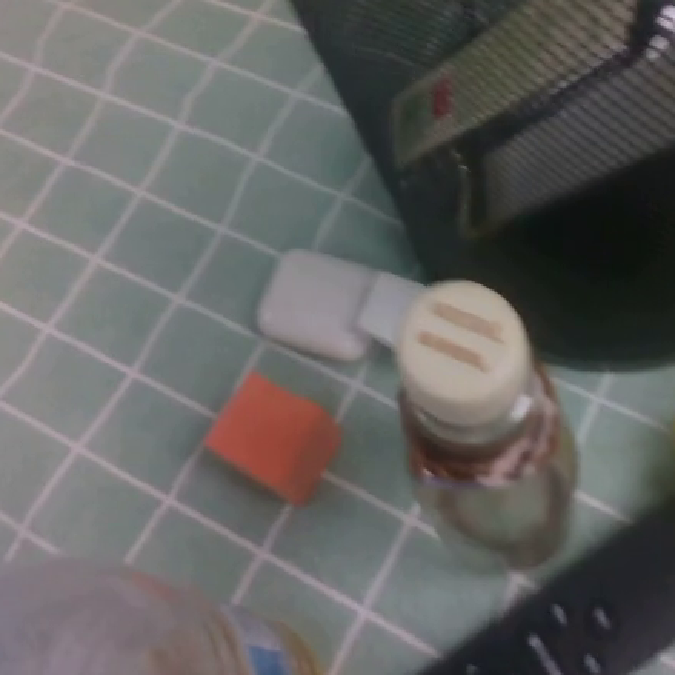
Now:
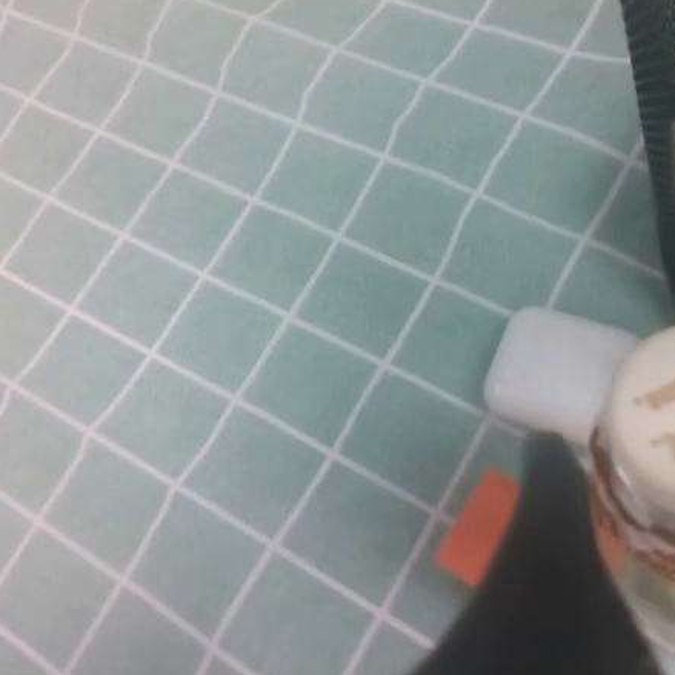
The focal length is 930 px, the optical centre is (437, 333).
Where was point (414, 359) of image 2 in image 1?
[202, 293]
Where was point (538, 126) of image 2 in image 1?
[305, 101]
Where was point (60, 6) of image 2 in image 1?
out of view
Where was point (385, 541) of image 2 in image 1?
[174, 439]
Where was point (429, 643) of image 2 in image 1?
[210, 522]
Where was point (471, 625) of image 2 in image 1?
on the gripper
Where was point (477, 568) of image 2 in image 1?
[240, 445]
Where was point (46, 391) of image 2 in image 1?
out of view
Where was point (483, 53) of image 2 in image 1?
[266, 41]
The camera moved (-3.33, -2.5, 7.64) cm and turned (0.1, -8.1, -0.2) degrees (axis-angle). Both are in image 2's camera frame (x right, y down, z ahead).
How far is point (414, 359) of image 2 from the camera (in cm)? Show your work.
In image 1: (202, 293)
Lens distortion: small
Corrected for the turn = (202, 293) rotated by (-0.1, 8.1, 0.2) degrees = (338, 295)
Disparity in x = 338 - 414 = -76 px
Pixels from centre = 338 - 437 = -99 px
Depth = (focal length * move right - pixels from centre * move ahead) / disparity = (930 * (-3.33) - (-99) * 7.64) / (-76) = (-3096.9 - (-756.36)) / (-76) = -2340.54 / (-76) = 30.8 cm
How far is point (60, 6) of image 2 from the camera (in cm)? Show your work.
In image 1: out of view, so can't triangulate
Depth: about 43.4 cm
